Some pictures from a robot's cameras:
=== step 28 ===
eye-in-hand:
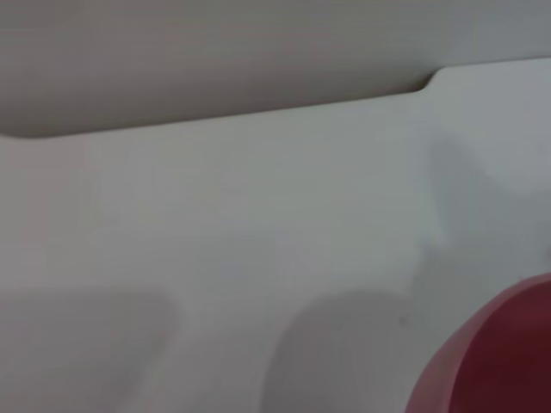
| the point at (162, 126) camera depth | 333 mm |
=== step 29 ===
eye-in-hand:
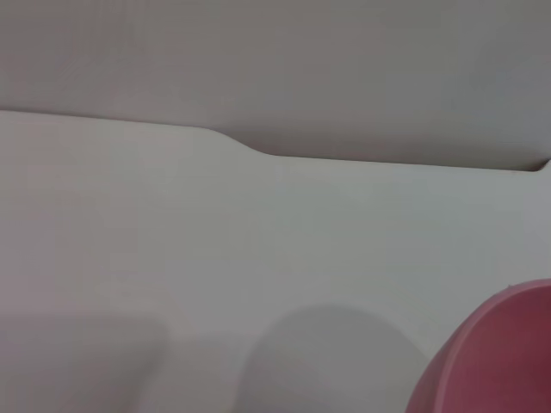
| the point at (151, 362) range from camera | 295 mm |
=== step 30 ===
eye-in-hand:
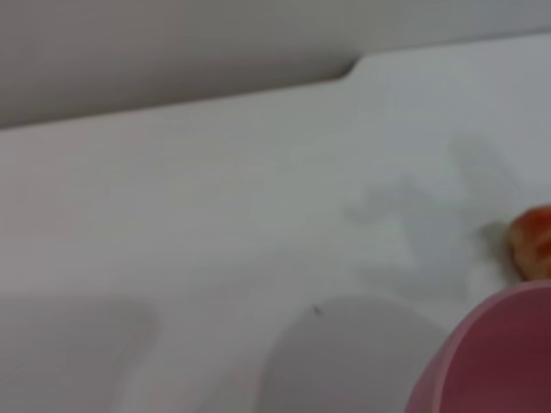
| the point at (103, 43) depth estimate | 300 mm |
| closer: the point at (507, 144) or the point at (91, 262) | the point at (91, 262) |
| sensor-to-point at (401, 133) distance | 420 mm |
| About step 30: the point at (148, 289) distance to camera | 273 mm |
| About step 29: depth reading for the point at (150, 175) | 374 mm |
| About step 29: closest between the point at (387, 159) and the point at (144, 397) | the point at (144, 397) |
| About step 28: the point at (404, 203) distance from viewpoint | 366 mm |
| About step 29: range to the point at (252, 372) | 313 mm |
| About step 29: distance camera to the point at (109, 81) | 361 mm |
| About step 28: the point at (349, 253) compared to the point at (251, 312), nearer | the point at (251, 312) |
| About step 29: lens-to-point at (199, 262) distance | 345 mm |
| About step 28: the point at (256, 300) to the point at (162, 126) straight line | 128 mm |
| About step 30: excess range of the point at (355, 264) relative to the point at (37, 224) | 57 mm |
